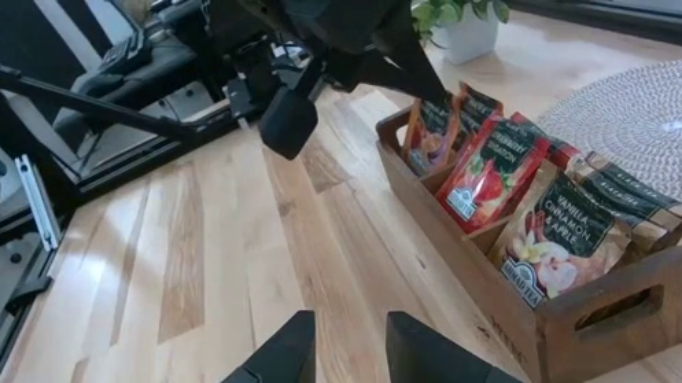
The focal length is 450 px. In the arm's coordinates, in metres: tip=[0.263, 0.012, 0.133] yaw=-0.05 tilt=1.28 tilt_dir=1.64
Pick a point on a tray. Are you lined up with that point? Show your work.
Tray: pixel (582, 323)
Going straight down, the gripper lands: below the image
Offset right in the image ≈ 0.083 m
Offset up in the image ≈ 0.067 m
Image right, in the arm's axes = (cos(yaw), sin(yaw)) = (cos(-0.05), sin(-0.05)) = (0.999, -0.050)
Image up, in the arm's axes = (-sin(yaw), cos(yaw)) = (0.050, 0.999)
Move = offset right · image right + offset up · image up = 0.083 · (0.999, -0.050) + 0.067 · (0.050, 0.999) = (0.086, 0.063) m
Target = tip + move = (0.263, 0.012) + (0.086, 0.063) = (0.349, 0.075) m
Distance to move = √(0.086² + 0.063²) = 0.107 m
Lined up (within 0.02 m)? 0.107 ≥ 0.02, so no
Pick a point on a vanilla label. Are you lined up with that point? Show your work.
Vanilla label: pixel (555, 247)
Going straight down, the gripper lands: below the image
Offset right in the image ≈ 0.086 m
Offset up in the image ≈ 0.101 m
Image right, in the arm's axes = (cos(yaw), sin(yaw)) = (cos(-0.05), sin(-0.05)) = (0.999, -0.050)
Image up, in the arm's axes = (-sin(yaw), cos(yaw)) = (0.050, 0.999)
Move = offset right · image right + offset up · image up = 0.086 · (0.999, -0.050) + 0.101 · (0.050, 0.999) = (0.091, 0.097) m
Target = tip + move = (0.263, 0.012) + (0.091, 0.097) = (0.354, 0.109) m
Distance to move = √(0.091² + 0.097²) = 0.133 m
Lined up (within 0.02 m)? 0.133 ≥ 0.02, so no
